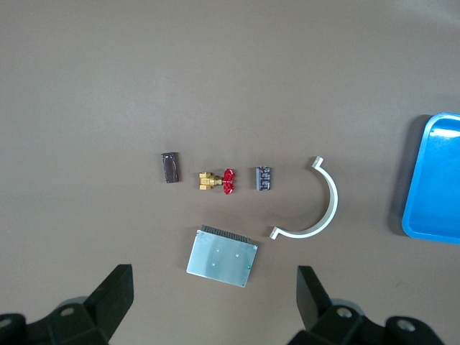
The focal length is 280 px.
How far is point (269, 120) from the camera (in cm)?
57.9
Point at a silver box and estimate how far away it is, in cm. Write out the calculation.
Pixel: (223, 255)
Edge pixels: (193, 248), (252, 264)
Span in the image = sqrt((252 - 193)**2 + (264 - 248)**2) = 61 px
True span ~ 12.8 cm
Depth = focal length * true span / span in the image = 280 * 12.8 / 61 = 58.8 cm
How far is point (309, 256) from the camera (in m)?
0.621
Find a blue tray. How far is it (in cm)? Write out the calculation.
Pixel: (432, 212)
Edge pixels: (431, 118), (431, 239)
Span in the image = 239 - 118 = 121 px
True span ~ 25.4 cm
Depth = focal length * true span / span in the image = 280 * 25.4 / 121 = 58.8 cm
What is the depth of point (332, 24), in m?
0.553
